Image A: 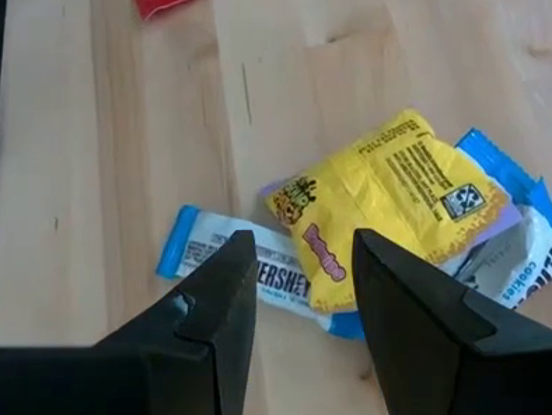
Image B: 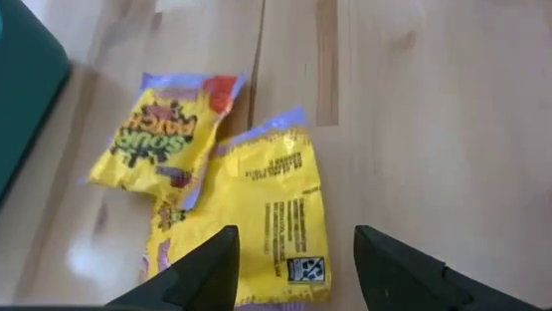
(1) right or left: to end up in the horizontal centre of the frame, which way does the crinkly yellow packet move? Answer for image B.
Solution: Right.
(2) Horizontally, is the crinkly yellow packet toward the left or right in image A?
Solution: Right.
